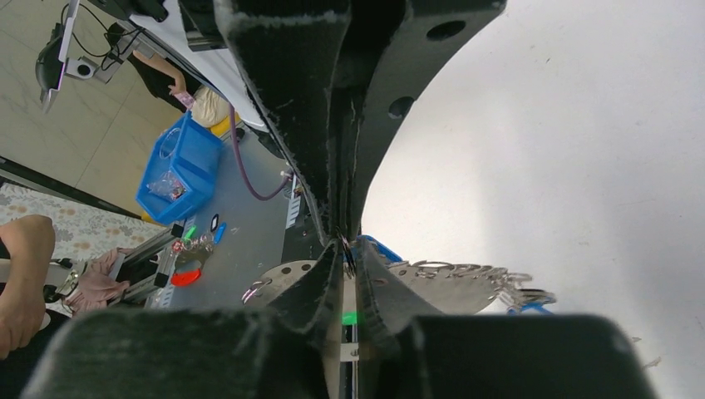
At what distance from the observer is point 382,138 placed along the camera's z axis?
0.115 metres

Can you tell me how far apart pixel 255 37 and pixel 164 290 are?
2.694 feet

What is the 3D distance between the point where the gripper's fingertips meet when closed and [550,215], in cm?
25.1

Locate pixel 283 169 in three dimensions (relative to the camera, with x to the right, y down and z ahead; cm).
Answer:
(-12.9, -6.3, 67.2)

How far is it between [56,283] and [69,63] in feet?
1.784

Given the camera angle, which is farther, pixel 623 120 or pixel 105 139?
pixel 105 139

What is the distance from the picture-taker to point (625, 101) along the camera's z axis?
328 millimetres

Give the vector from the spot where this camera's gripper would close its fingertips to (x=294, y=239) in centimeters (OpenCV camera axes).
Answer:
(-8.7, 3.9, 39.6)

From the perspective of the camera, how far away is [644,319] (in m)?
0.249

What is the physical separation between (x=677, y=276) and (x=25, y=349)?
1099mm

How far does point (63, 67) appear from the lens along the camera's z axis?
0.633 m

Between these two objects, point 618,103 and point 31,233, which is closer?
point 618,103

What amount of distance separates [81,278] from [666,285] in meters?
1.109

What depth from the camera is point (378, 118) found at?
106 millimetres

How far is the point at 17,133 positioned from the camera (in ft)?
6.943

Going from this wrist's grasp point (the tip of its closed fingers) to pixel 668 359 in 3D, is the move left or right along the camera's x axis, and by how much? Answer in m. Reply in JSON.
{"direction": "right", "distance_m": 0.207}

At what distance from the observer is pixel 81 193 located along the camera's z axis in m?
2.277

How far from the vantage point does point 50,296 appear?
2.906 feet

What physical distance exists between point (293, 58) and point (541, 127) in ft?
1.212

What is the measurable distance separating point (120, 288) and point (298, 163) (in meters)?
0.965

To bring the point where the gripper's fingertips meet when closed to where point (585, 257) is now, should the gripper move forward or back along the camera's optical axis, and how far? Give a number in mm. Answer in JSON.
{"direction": "forward", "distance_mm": 141}

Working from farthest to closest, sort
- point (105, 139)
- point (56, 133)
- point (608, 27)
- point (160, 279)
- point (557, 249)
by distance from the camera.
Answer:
point (105, 139)
point (56, 133)
point (160, 279)
point (608, 27)
point (557, 249)

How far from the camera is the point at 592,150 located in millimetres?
327

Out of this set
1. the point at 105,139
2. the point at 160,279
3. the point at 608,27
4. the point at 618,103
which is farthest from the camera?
the point at 105,139

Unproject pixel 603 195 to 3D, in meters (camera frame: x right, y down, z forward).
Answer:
(0.214, -0.006, 0.303)

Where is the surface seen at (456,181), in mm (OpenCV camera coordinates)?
(118, -24, 409)

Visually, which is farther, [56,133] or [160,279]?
[56,133]
